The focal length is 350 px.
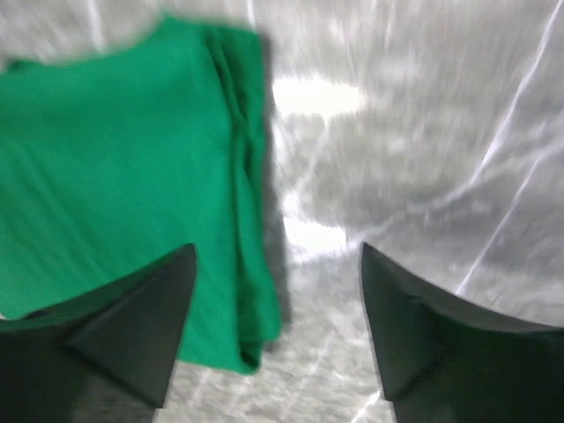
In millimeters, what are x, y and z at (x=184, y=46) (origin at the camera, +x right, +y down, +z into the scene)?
(-49, -76, 160)

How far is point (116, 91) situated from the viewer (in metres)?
0.182

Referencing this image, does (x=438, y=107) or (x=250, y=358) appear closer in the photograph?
(x=438, y=107)

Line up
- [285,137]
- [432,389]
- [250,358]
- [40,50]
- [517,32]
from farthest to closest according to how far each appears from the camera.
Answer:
[40,50] > [250,358] > [285,137] > [517,32] > [432,389]

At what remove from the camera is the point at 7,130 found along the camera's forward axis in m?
0.222

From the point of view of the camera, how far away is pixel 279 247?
21.1 cm

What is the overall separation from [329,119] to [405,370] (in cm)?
12.8

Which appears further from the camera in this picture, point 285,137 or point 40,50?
point 40,50

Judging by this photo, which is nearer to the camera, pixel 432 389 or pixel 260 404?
pixel 432 389

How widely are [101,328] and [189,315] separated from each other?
13.4 cm

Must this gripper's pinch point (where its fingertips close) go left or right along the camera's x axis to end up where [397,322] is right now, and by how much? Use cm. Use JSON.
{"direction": "right", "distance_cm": 3.6}

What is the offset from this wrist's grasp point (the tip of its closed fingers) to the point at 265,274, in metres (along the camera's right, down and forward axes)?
(-0.008, 0.019, 0.051)

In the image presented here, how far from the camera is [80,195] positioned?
22.1 centimetres

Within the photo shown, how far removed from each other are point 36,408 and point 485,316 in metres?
0.089

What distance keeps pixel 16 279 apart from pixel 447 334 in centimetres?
29.1

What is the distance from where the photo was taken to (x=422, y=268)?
18.4 cm

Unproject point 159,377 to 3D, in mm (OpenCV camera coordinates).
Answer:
(-41, 53, 109)

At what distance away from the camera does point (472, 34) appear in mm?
150

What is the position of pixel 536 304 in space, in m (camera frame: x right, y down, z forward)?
(0.122, 0.047, 0.169)

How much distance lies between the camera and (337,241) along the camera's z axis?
0.197m

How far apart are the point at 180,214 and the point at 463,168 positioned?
152 millimetres

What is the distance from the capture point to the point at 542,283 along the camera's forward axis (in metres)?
0.166

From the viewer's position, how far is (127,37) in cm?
21.1

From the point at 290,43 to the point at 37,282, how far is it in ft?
0.764

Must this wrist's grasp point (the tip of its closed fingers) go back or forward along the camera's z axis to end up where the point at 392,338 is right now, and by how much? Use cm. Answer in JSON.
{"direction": "back", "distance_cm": 4.8}

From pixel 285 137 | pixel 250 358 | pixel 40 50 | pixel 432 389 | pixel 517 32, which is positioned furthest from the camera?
pixel 40 50

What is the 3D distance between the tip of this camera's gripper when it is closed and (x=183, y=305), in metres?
0.043
